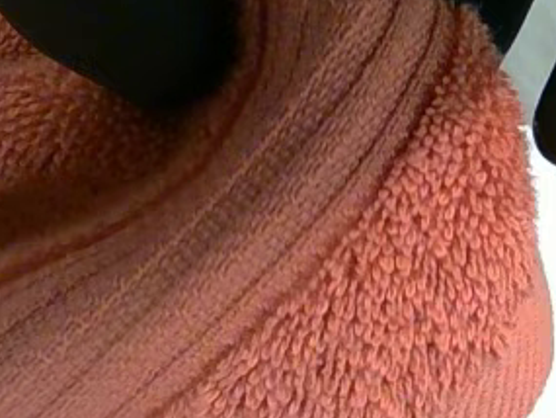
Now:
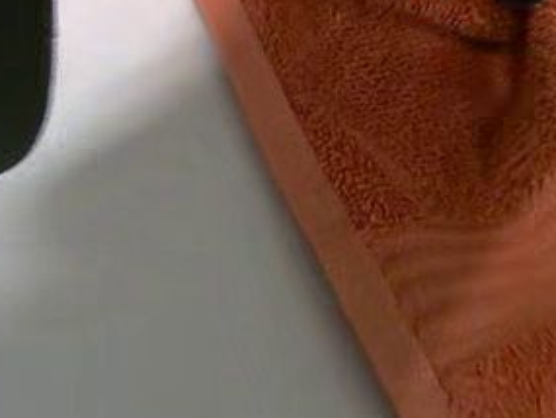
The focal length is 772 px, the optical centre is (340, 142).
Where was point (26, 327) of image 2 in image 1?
out of view
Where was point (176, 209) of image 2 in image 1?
out of view
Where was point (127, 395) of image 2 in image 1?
out of view
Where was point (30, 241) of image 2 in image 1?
out of view
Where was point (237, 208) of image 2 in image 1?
out of view
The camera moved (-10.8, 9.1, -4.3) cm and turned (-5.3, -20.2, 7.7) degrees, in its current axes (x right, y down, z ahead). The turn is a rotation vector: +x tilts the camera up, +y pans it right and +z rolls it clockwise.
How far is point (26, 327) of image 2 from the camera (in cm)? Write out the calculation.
Same point in image 1: out of view, so can't triangulate
Estimated depth: about 16.5 cm
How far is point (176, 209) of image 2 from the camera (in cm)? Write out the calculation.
Same point in image 1: out of view, so can't triangulate
Estimated depth: about 18.2 cm
